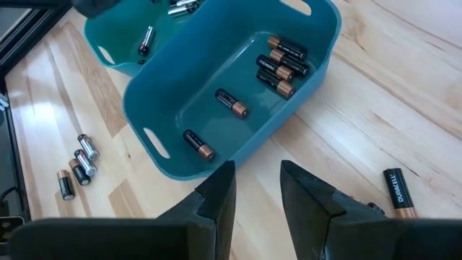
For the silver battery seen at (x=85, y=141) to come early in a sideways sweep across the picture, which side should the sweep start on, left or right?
Left

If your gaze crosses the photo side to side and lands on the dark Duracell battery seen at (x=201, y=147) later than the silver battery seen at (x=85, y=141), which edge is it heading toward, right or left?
Right

